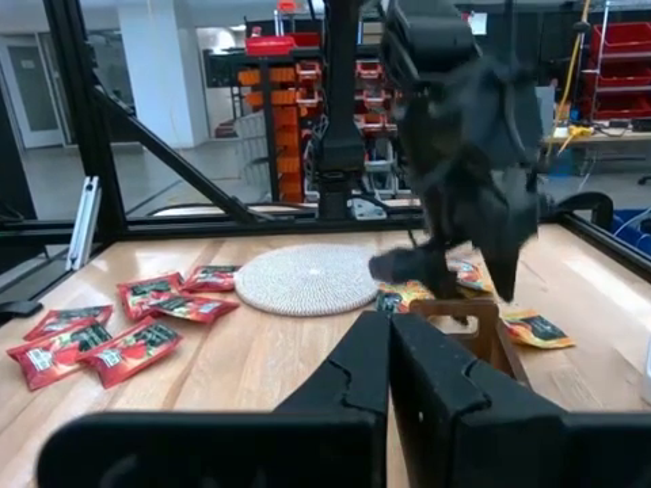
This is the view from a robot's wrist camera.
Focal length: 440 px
Input: Where along the depth axis is the surface at column 136, row 344, counting from the camera (centimeters)? Answer in a sentence.
Output: The image puts the surface at column 136, row 344 at a depth of 41.3cm.
Input: Please report the distance between the lens and the surface at column 194, row 174. Report lengths in centimeters. Answer in a sentence.
Output: The surface at column 194, row 174 appears at a camera distance of 72.2cm.
Input: What's the range from the camera to the surface at column 122, row 133 (centimeters)? Answer in a sentence.
Output: From the lens, the surface at column 122, row 133 is about 70.3cm away.
Input: In the actual world, the surface at column 280, row 71 is how far from the surface at column 136, row 344 (centimeters)? Answer in a sentence.
Output: The real-world distance between the surface at column 280, row 71 and the surface at column 136, row 344 is approximately 249.0cm.
